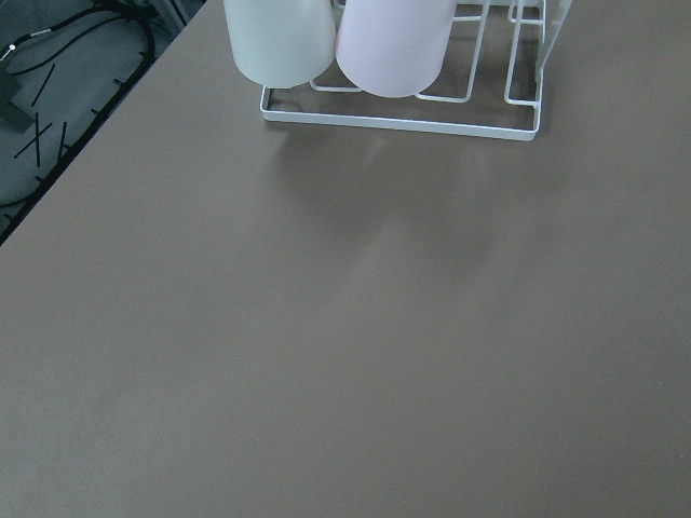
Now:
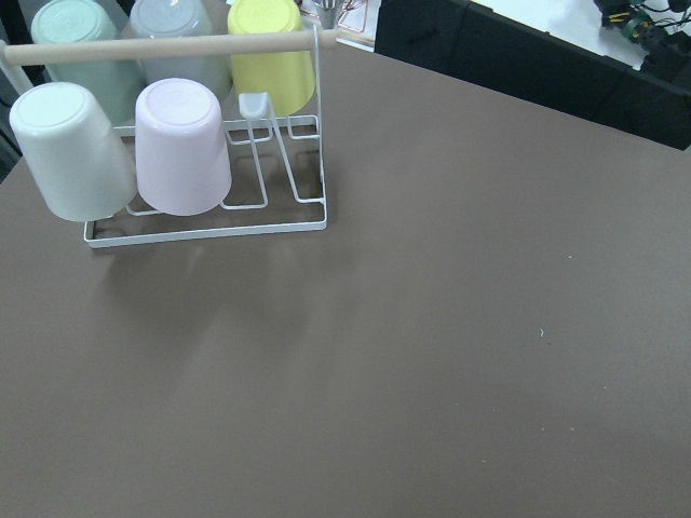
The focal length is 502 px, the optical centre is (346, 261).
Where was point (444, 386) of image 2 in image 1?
[646, 359]
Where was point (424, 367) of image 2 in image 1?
[626, 331]
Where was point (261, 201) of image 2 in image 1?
[462, 94]
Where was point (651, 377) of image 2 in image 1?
out of view
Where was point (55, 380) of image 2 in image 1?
[215, 254]
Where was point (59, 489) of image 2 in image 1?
[209, 365]
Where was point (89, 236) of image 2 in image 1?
[264, 106]
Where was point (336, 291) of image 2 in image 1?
[532, 219]
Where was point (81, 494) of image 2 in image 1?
[229, 375]
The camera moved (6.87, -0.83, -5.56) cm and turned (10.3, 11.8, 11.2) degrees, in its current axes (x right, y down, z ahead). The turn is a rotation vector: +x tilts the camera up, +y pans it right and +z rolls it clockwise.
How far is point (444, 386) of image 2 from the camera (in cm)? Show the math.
Same point in image 1: (646, 359)
Lens distortion: small
Without the rotation = (646, 359) rotated by (-10.3, -11.8, -11.2) degrees = (549, 394)
Parallax in x = 549 − 444 = 105 px
Pixels from centre = 549 − 346 = 203 px
Depth = (focal length × move right − pixels from centre × move ahead) ÷ parallax = (502 × 6.87 − 203 × (-5.56)) ÷ 105 = (3448.74 − (-1128.68)) ÷ 105 = 4577.42 ÷ 105 = 43.6 cm
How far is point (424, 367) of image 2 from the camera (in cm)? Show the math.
Same point in image 1: (626, 331)
Lens distortion: small
Without the rotation = (626, 331) rotated by (-10.3, -11.8, -11.2) degrees = (525, 372)
Parallax in x = 525 − 424 = 101 px
Pixels from centre = 525 − 346 = 179 px
Depth = (focal length × move right − pixels from centre × move ahead) ÷ parallax = (502 × 6.87 − 179 × (-5.56)) ÷ 101 = (3448.74 − (-995.24)) ÷ 101 = 4443.98 ÷ 101 = 44.0 cm
